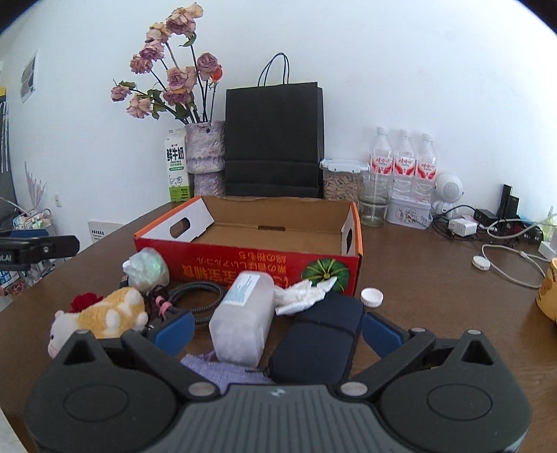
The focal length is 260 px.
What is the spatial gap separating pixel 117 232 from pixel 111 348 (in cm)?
62.1

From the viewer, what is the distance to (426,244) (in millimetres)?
478

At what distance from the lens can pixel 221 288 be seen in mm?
334

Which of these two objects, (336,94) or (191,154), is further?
(191,154)

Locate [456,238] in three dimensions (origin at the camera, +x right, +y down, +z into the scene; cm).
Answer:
(41.5, -3.0, 50.3)

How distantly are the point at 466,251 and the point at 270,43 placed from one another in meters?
0.746

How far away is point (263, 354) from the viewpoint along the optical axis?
0.830ft

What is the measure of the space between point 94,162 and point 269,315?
1.232 m

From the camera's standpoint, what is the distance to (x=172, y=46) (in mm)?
634

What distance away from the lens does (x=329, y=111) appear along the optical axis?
0.626 meters

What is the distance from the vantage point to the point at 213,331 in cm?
21.8

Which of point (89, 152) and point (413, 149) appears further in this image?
point (89, 152)

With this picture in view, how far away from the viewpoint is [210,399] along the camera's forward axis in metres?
0.052

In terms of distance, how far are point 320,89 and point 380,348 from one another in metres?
0.649

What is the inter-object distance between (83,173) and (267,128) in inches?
42.71

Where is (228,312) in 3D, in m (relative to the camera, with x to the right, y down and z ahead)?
(-0.044, 0.052, 0.216)

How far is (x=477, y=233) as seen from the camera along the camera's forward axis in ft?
1.703

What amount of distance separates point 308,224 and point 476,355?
1.537 ft

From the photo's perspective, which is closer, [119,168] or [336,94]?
[336,94]

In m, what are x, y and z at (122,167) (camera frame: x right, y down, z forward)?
(-0.676, -0.362, 0.922)

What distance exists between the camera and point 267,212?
53.0 cm

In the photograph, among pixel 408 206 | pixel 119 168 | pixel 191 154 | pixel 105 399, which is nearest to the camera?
pixel 105 399

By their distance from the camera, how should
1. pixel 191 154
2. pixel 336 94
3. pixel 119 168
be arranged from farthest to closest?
pixel 119 168 > pixel 191 154 > pixel 336 94
